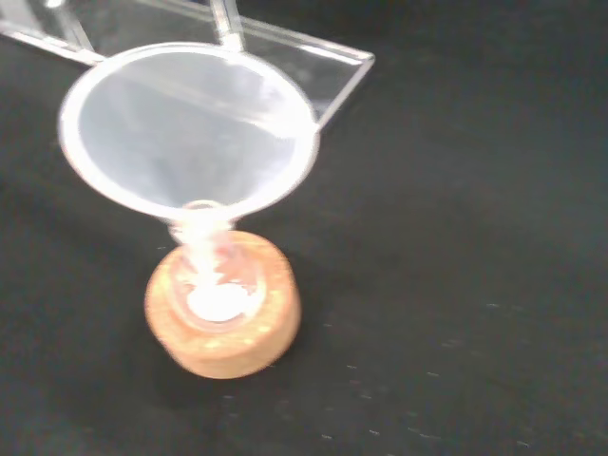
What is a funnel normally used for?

Pouring into narrow openings

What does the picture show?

A translucent funnel sits in a small glass vessel held by a round cork-coloured base on a black surface, with a clear plastic stand behind it.

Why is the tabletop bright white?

It isn't; it's black.

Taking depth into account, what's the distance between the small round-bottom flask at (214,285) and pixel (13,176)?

Looks like 21.3 cm.

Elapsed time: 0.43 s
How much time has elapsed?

0.43 s

